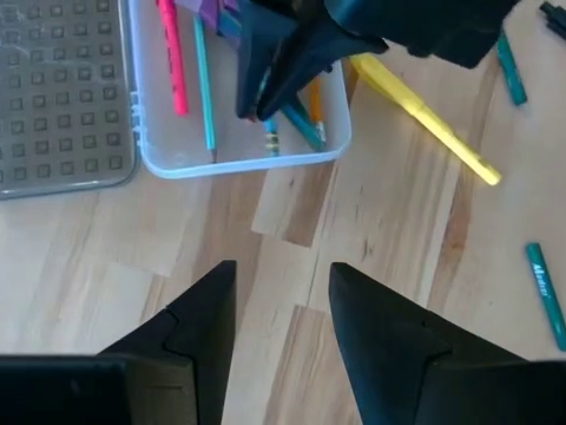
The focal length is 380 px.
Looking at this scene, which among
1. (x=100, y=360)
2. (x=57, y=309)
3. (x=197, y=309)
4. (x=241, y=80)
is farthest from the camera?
(x=57, y=309)

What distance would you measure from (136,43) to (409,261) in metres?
0.233

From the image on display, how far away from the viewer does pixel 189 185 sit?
0.265 metres

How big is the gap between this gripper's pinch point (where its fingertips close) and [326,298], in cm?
16.1

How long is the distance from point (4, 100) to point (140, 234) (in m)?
0.139

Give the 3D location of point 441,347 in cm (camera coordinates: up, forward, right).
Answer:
(-2.2, 6.3, 2.6)

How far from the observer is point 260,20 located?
17.3 cm

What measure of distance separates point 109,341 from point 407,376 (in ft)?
0.780

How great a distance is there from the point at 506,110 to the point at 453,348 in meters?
0.279

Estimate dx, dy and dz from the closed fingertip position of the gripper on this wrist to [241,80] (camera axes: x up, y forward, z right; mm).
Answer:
(92, 98, -25)

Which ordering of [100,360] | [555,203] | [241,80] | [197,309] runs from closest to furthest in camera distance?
[100,360]
[197,309]
[241,80]
[555,203]

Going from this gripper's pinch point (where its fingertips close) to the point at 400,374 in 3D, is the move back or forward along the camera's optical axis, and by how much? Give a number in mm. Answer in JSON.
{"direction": "back", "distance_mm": 41}

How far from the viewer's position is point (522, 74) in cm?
29.2

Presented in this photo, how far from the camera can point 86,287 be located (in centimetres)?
25.2

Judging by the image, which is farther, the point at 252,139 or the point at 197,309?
the point at 252,139

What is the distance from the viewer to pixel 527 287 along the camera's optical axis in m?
0.274

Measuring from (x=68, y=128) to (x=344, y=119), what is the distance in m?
0.192

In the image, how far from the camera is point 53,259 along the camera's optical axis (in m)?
0.252

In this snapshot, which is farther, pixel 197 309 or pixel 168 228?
pixel 168 228

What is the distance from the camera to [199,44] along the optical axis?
0.269 meters

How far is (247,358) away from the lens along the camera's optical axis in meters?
0.255

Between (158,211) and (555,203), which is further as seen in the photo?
(555,203)

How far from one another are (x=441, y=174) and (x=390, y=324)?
23.2 cm

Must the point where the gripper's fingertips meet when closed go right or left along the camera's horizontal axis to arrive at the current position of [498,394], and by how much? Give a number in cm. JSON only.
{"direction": "right", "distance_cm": 2.4}

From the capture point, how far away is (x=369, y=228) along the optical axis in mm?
271

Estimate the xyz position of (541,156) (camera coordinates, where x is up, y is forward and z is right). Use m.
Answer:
(0.040, 0.286, 0.185)

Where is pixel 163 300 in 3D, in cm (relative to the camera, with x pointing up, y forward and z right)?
(-6.0, 25.5, -8.2)
